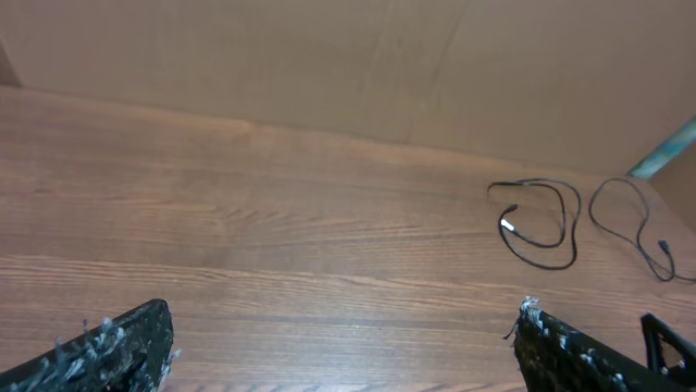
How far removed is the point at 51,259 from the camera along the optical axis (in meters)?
0.487

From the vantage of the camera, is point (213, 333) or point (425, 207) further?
point (425, 207)

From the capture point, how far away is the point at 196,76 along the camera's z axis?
0.708 meters

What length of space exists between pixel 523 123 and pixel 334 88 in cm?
46.6

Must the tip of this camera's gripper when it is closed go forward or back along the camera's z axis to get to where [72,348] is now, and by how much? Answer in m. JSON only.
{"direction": "back", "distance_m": 0.031}

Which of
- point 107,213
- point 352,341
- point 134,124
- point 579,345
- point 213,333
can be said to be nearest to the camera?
point 579,345

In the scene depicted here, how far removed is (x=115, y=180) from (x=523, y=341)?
679mm

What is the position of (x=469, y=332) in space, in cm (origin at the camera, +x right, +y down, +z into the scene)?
(19.1, 21.6, 55.9)

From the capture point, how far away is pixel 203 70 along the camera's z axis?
2.294 feet

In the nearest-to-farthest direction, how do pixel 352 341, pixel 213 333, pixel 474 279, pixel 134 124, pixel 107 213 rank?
1. pixel 213 333
2. pixel 352 341
3. pixel 107 213
4. pixel 474 279
5. pixel 134 124

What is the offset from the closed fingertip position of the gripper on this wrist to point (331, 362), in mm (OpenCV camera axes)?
(-24, 192, 386)

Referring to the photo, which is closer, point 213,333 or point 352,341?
point 213,333

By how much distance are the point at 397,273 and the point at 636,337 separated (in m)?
0.452

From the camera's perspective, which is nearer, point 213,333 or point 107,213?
point 213,333

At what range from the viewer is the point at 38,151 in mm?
602

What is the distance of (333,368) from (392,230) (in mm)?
274

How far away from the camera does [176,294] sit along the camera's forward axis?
49.5 centimetres

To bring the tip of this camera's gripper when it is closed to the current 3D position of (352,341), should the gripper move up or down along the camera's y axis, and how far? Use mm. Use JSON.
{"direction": "down", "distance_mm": 174}

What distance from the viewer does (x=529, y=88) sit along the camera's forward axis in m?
0.778

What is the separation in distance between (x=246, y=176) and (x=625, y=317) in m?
0.761

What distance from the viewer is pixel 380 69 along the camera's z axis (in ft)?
2.374

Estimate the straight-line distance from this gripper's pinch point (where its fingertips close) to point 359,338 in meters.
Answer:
0.452

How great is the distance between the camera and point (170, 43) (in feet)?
2.154

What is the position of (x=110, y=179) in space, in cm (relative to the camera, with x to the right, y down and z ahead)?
(-40.8, -3.0, 59.9)

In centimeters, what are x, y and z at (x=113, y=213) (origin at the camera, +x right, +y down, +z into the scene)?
(-37.4, 2.7, 55.6)

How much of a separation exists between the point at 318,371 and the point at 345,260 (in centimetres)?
18.2

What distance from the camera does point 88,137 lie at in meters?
0.650
